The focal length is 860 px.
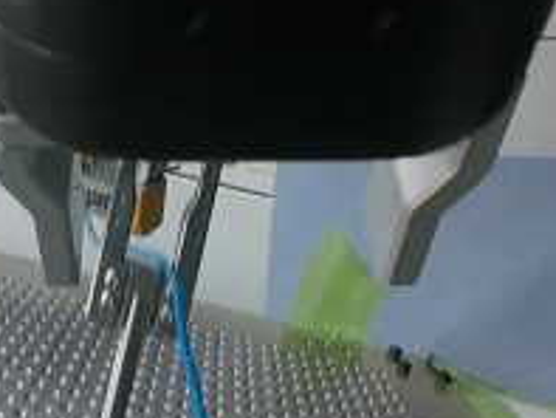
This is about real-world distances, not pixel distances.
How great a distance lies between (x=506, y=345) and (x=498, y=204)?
0.772 feet

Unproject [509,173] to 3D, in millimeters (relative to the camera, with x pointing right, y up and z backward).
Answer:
(286, 43, -1126)

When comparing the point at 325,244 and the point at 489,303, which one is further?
the point at 489,303

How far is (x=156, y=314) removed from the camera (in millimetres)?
269

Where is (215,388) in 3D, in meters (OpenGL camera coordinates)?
(-0.037, -0.108, -0.515)

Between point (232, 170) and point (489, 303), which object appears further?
point (232, 170)

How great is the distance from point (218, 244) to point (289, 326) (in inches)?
17.90

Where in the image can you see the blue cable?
(196, 408)

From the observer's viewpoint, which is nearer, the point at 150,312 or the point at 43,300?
the point at 150,312

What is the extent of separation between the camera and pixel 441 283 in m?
0.96

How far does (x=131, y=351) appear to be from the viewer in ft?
0.88

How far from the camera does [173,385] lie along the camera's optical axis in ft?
1.64

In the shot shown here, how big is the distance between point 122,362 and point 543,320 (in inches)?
28.81

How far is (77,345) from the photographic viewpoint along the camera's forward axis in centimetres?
52.1

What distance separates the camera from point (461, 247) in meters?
1.01

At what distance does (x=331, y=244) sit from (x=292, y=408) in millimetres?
211

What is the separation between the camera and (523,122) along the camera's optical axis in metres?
1.33

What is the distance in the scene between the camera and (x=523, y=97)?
132.1 centimetres
